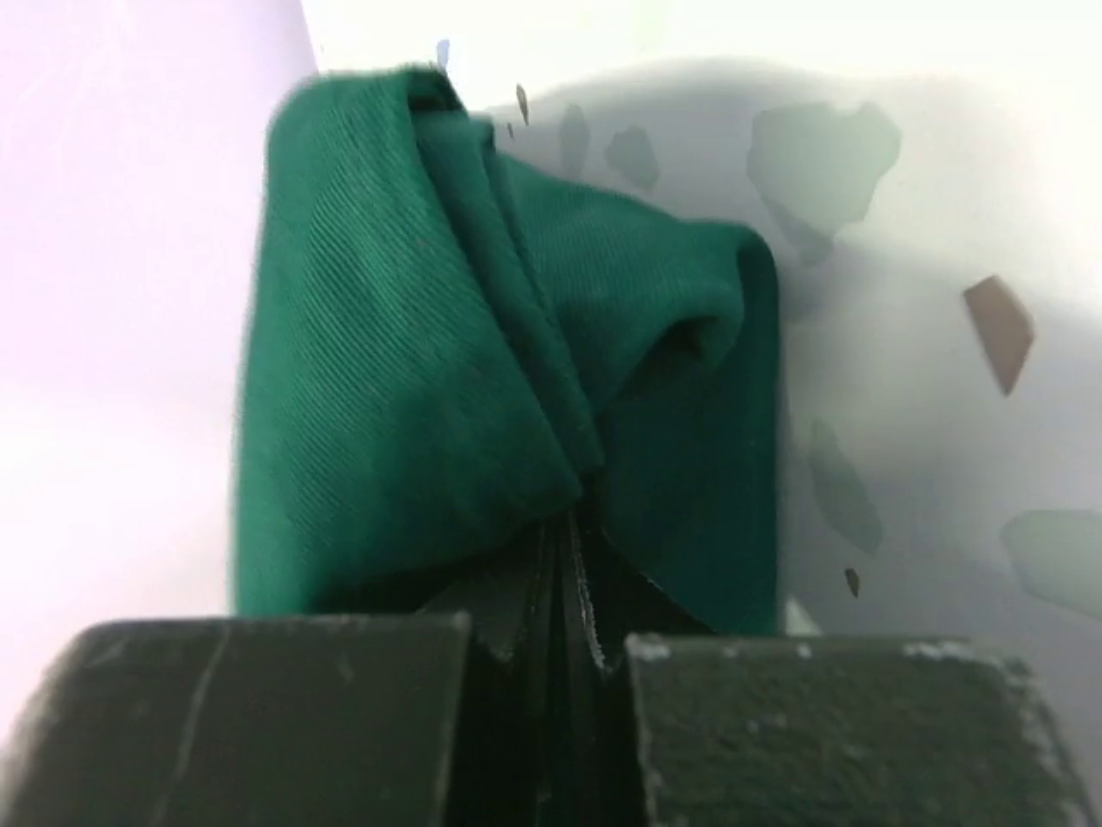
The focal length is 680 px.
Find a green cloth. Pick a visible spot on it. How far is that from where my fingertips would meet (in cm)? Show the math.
Where the fingertips would meet: at (558, 506), depth ≈ 14.9 cm
Green cloth: at (488, 340), depth ≈ 8.7 cm
Ahead = object depth - fingertip depth = 8.7 - 14.9 = -6.2 cm
Right of the fingertips ≈ -0.8 cm
Down from the fingertips ≈ -2.9 cm
Distance = sqrt(ahead^2 + right^2 + down^2) = sqrt((-6.2)^2 + (-0.8)^2 + (-2.9)^2) = 6.9 cm
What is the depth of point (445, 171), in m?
0.09
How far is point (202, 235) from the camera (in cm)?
55.7
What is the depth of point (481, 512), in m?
0.10
